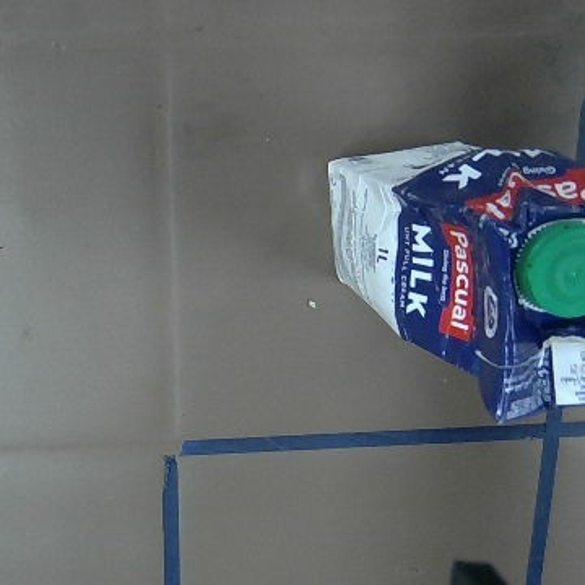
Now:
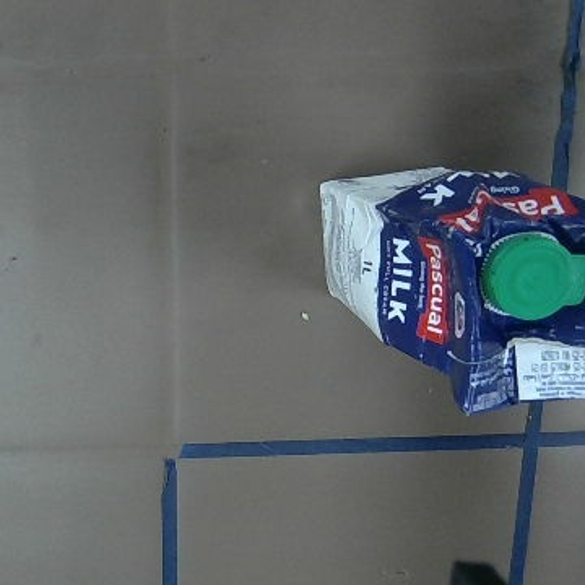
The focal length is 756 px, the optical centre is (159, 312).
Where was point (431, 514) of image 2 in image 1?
[446, 509]
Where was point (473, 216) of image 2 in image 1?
[505, 202]
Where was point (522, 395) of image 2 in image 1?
[559, 400]
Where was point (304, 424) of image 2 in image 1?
[312, 418]
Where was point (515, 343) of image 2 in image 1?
[552, 342]
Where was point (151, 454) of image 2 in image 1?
[151, 452]
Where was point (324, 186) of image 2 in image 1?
[332, 164]
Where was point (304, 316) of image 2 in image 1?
[311, 303]
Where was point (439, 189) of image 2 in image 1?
[464, 169]
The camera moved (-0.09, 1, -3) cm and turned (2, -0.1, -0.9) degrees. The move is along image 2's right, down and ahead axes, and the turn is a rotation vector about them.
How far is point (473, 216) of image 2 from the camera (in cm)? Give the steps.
In image 1: (505, 202)
Lens distortion: small
Corrected for the turn = (505, 202) rotated by (-2, 0.1, 0.9) degrees = (507, 234)
Parallax in x = 507 − 473 = 34 px
Pixels from centre = 507 − 159 = 348 px
Depth = (focal length × move right − pixels from centre × move ahead) ÷ parallax = (756 × (-0.09) − 348 × (-3)) ÷ 34 = (-68.04 − (-1044)) ÷ 34 = 975.96 ÷ 34 = 28.7 cm
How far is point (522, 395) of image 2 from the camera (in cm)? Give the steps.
In image 1: (559, 400)
Lens distortion: small
Corrected for the turn = (559, 400) rotated by (-2, 0.1, 0.9) degrees = (561, 433)
Parallax in x = 561 − 522 = 39 px
Pixels from centre = 561 − 159 = 402 px
Depth = (focal length × move right − pixels from centre × move ahead) ÷ parallax = (756 × (-0.09) − 402 × (-3)) ÷ 39 = (-68.04 − (-1206)) ÷ 39 = 1137.96 ÷ 39 = 29.2 cm
